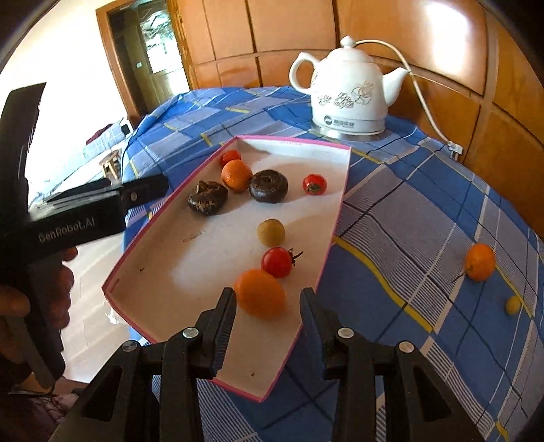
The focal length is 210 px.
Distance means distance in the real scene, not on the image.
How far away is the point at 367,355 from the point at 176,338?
72mm

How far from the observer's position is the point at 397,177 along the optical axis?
0.243 metres

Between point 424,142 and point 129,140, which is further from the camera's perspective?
point 129,140

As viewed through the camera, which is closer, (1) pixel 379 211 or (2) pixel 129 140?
(1) pixel 379 211

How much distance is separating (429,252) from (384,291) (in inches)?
3.20

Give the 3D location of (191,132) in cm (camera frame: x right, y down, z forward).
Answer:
(-19.4, -26.7, 45.9)

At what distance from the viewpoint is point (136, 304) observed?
0.176m

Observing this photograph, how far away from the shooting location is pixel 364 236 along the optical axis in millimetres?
192

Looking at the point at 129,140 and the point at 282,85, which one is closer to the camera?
the point at 129,140

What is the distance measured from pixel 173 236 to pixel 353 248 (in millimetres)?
196

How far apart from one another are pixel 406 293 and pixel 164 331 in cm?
22.2

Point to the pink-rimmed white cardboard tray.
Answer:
[335, 218]

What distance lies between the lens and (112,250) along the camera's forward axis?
3.238 ft

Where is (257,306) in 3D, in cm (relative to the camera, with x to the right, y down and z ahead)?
(-0.7, 4.8, 14.0)

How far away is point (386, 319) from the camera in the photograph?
0.142 m

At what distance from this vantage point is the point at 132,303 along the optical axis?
0.582ft

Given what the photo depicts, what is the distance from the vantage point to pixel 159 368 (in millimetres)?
61

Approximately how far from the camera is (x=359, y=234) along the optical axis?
0.638 feet
